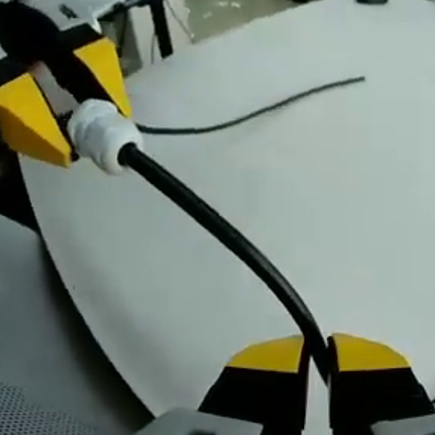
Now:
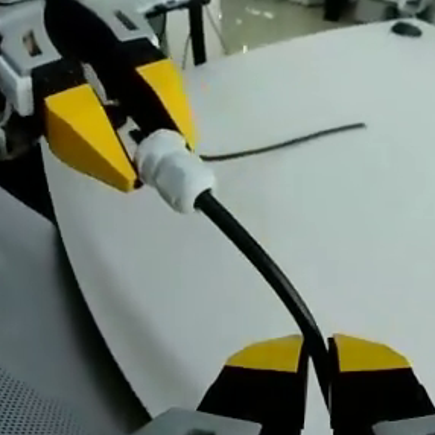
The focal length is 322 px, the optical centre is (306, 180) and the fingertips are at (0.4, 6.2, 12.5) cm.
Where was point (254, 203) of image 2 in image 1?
[225, 178]
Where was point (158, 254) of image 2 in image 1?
[140, 248]
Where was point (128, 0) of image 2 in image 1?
out of view
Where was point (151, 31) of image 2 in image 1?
[95, 18]
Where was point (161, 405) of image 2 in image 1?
[161, 402]
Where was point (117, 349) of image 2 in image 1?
[112, 350]
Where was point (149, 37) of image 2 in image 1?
[90, 22]
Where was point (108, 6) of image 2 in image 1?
[52, 3]
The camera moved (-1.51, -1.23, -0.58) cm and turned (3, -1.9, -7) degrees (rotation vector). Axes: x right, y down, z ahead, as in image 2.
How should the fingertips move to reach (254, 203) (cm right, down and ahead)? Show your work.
Match in image 1: (225, 178)
Lens distortion: too large to triangulate
Depth by eye ≈ 34.3 cm
Right of the camera = (x − centre x) × depth ÷ focal length = (254 − 306) × 34.3 ÷ 322 = -5.5 cm
Down from the camera = (y − centre y) × depth ÷ focal length = (203 − 180) × 34.3 ÷ 322 = 2.4 cm
Offset = (right, down, depth) − fingertips = (-5.5, 2.4, 34.3) − (0.4, 6.2, 12.5) = (-5.9, -3.8, 21.8) cm
Between the fingers? no
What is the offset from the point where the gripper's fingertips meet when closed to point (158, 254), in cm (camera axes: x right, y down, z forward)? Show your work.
Match in image 1: (140, 248)
Lens distortion: too large to triangulate
Depth by eye ≈ 28.2 cm
Right of the camera ≈ -14.3 cm
Down from the camera ≈ 7.2 cm
Offset = (right, down, depth) − fingertips = (-14.3, 7.2, 28.2) − (0.4, 6.2, 12.5) = (-14.7, 1.0, 15.7) cm
Between the fingers? no
